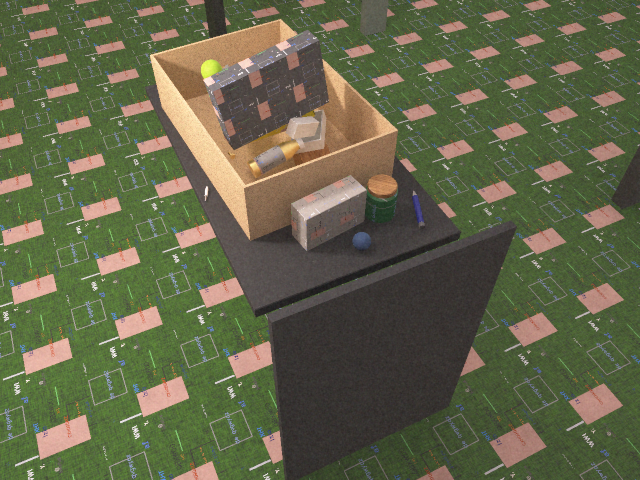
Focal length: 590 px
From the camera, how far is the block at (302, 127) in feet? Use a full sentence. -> The distance from the camera to the block at (302, 127) comes out to 4.7 feet.
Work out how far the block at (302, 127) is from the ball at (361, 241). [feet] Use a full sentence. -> The estimated distance from the ball at (361, 241) to the block at (302, 127) is 1.0 feet.
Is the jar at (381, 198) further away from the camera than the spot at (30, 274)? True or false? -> False
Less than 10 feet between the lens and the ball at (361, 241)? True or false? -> True
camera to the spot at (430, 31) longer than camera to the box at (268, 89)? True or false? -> True
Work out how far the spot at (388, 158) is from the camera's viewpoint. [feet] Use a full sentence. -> Judging by eye, the spot at (388, 158) is 4.7 feet from the camera.
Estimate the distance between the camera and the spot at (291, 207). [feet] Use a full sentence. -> Judging by eye, the spot at (291, 207) is 4.3 feet from the camera.
